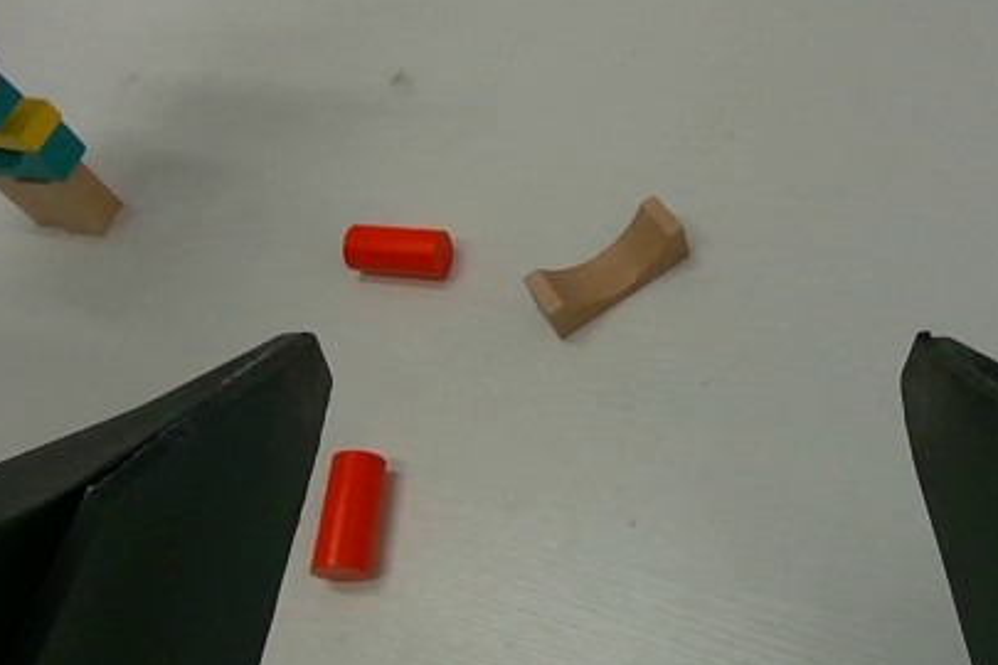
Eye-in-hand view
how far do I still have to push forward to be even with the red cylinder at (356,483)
4.0 in from the fingertips.
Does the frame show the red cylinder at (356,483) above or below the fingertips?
In the frame, the red cylinder at (356,483) is below the fingertips.
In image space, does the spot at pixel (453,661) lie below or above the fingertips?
In the picture, the spot at pixel (453,661) is below the fingertips.
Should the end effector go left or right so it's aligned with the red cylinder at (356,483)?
Easy: left.
